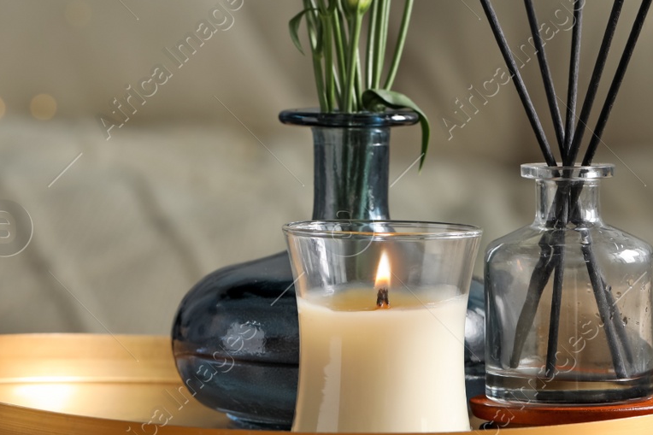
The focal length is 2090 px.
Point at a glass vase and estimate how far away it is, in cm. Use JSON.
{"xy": [261, 291], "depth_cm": 93.0}
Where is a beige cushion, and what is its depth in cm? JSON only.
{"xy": [36, 12], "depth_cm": 182.7}
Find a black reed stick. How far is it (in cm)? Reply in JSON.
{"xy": [602, 66], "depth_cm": 88.2}
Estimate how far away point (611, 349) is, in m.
0.88
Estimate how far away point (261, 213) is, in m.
1.53
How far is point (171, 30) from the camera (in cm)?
186.5
